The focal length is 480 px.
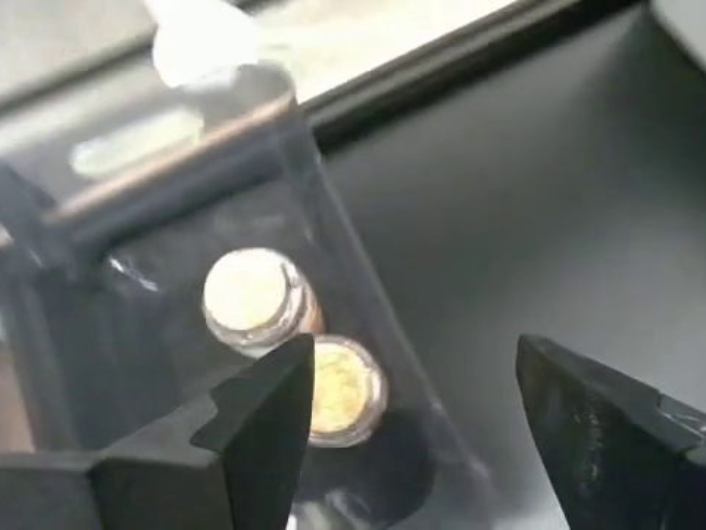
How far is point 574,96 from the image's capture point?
0.260 m

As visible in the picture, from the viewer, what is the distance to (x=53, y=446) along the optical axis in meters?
0.207

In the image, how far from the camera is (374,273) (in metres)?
0.240

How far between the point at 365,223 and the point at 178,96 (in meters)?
0.104

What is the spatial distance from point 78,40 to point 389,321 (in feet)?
0.917

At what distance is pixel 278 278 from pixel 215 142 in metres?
0.078

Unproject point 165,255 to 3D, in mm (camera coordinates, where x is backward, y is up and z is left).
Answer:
(-256, 5, 99)

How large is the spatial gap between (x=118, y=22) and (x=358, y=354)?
29.1 cm

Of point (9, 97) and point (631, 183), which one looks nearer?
point (631, 183)

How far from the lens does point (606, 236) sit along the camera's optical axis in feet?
0.764

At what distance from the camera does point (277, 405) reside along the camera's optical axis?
3.08 inches

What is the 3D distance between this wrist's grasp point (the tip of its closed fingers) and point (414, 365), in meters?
0.118

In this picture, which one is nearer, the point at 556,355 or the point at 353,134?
the point at 556,355

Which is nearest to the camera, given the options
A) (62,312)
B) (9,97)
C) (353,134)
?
(62,312)

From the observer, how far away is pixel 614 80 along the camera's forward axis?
26.1cm

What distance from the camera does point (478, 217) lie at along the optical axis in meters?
0.244

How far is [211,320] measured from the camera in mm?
173

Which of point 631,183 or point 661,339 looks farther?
point 631,183

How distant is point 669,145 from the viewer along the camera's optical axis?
245 millimetres

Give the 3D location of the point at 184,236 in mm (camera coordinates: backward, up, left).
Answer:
(-258, 15, 89)

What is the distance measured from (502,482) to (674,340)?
0.104 metres

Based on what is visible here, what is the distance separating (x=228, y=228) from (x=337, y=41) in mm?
128

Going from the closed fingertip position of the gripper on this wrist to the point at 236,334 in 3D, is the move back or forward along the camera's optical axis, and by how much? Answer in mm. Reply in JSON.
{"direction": "forward", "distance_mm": 63}

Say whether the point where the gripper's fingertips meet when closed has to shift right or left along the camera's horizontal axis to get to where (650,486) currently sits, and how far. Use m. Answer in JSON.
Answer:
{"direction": "right", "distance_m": 0.023}

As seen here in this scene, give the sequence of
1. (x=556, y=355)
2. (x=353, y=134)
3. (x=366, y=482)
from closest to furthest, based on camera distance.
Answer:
(x=556, y=355), (x=366, y=482), (x=353, y=134)

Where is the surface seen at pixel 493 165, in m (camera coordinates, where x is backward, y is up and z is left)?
(-0.252, 0.053, -0.075)

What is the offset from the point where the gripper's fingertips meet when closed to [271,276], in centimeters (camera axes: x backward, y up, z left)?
(-6.5, 1.6, 4.4)
